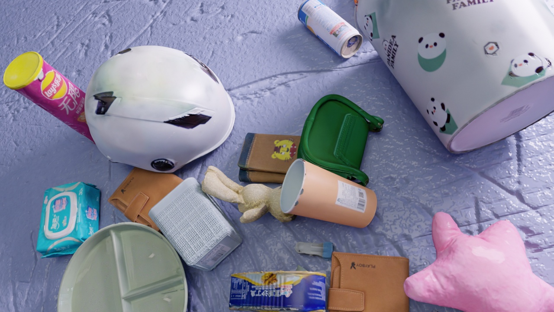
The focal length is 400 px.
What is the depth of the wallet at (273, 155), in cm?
66.6
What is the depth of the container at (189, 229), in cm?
61.8
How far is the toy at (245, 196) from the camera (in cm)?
60.9
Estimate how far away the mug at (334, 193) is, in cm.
56.4
